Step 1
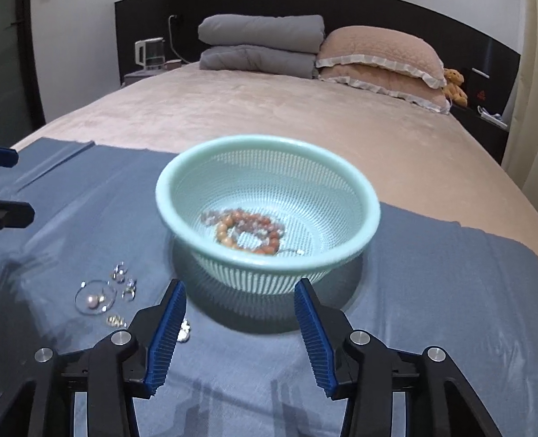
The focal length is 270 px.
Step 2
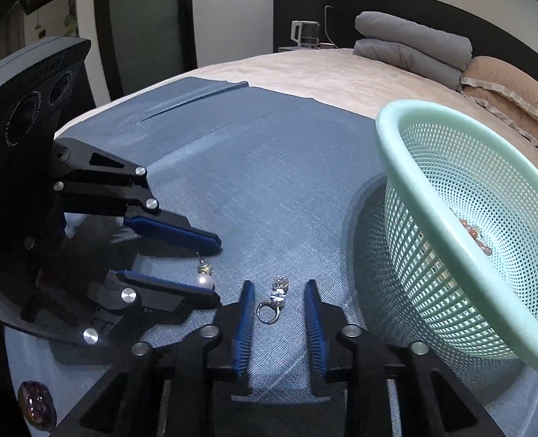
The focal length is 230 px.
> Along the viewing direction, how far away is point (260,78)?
455 mm.
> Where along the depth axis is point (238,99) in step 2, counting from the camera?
346 mm from the camera.
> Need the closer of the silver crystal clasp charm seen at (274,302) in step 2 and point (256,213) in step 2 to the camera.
Going with the silver crystal clasp charm seen at (274,302) in step 2.
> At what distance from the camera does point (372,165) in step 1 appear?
Close to 471 mm.
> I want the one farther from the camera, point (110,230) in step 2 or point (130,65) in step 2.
Point (130,65) in step 2 sits farther back.
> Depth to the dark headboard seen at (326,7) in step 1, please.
Roughly 1241 mm.
